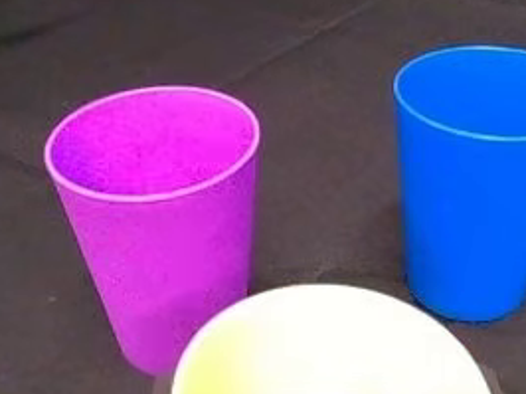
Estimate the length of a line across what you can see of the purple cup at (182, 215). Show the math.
Physical size: about 5.4 cm
Edges: (84, 255), (253, 187)
Size in the image = sqrt((253 - 84)^2 + (255 - 187)^2) = 182 px
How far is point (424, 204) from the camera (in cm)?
25.3
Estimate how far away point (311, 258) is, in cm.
31.1
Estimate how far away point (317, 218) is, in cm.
33.1
